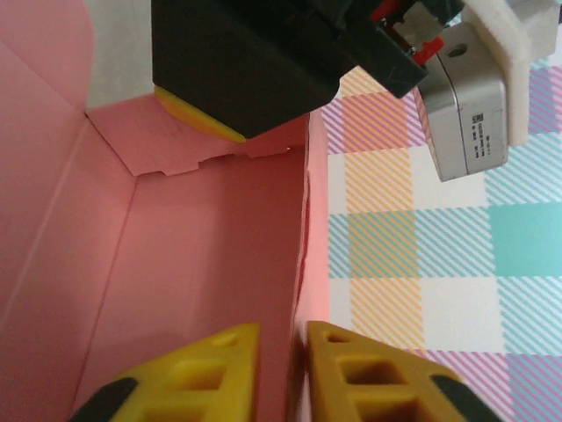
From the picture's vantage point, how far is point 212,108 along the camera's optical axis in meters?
0.109

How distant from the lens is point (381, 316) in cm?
43.5

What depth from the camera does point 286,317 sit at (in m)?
0.132

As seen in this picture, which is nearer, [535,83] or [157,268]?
[157,268]

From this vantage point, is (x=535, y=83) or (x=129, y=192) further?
(x=535, y=83)

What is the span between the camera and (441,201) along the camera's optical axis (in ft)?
1.438

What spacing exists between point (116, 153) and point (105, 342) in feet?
0.278

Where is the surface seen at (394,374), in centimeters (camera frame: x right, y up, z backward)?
(2.3, -3.2, -6.7)

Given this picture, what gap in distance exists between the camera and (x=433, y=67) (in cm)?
11.1

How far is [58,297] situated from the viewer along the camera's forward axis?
0.130 metres

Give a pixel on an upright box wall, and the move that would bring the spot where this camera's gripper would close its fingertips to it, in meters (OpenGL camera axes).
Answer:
[202, 255], offset (-0.034, 0.016, -0.058)

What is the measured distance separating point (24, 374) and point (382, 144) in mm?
448

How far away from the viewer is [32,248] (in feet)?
0.397

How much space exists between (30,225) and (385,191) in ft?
1.352

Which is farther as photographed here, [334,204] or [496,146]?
[334,204]

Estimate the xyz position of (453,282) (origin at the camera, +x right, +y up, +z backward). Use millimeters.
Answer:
(216, -86, -419)

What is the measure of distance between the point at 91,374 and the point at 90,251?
0.164 ft

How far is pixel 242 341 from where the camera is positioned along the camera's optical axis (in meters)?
0.079
